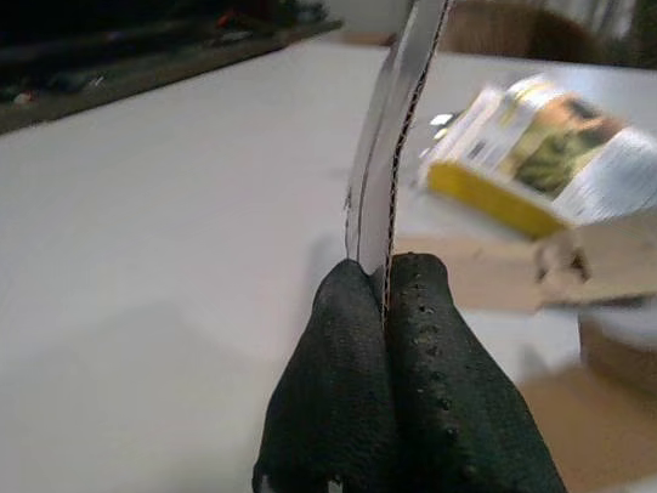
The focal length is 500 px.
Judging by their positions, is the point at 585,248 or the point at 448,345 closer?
the point at 448,345

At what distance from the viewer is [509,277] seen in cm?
28.5

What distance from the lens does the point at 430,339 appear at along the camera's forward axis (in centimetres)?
6.7

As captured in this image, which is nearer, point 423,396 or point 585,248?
point 423,396

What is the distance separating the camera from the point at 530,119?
0.345 metres

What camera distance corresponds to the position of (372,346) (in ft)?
0.218

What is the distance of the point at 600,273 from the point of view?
274 mm

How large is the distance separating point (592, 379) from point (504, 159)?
0.180 metres

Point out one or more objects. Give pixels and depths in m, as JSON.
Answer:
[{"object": "yellow-and-white carton", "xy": [549, 154], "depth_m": 0.327}]

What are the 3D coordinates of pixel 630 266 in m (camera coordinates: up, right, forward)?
(-0.011, 0.166, 0.269)

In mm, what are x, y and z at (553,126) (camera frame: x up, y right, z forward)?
(81, 153, 333)

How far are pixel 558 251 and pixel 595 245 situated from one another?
20 millimetres

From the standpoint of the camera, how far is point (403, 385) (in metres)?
0.063

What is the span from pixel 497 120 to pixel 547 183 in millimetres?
70

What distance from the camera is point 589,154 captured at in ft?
1.032

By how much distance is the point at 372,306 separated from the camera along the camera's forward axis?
0.075 m

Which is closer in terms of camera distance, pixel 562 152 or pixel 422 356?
pixel 422 356

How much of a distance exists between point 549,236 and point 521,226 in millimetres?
35
